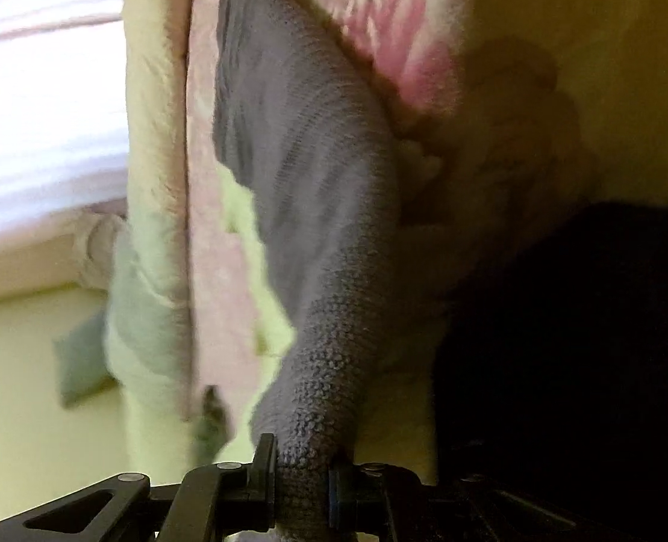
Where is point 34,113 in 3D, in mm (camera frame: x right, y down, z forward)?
(-1374, -807, 1680)

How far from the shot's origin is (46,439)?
152.9cm

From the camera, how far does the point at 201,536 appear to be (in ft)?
0.20

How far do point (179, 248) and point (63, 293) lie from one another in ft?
5.50

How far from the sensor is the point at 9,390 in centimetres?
167.6

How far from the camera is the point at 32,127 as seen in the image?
1.72 metres

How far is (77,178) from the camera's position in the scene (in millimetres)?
1979

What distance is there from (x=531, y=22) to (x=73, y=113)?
2.16 meters

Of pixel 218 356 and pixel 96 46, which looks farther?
pixel 96 46

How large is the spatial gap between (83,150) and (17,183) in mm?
389

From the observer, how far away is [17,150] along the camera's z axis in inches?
68.14

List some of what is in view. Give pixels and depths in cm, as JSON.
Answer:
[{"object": "pink bedding", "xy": [386, 26], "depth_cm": 24.1}]

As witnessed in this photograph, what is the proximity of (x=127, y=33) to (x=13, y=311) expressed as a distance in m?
1.94

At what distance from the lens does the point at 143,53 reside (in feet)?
2.66

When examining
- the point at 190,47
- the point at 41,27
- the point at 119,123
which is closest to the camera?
the point at 190,47

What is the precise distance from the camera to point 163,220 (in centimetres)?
102.0

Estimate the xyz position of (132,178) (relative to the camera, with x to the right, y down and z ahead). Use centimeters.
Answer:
(-59.6, -29.4, 123.4)

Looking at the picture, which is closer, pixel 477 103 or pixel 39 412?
pixel 477 103
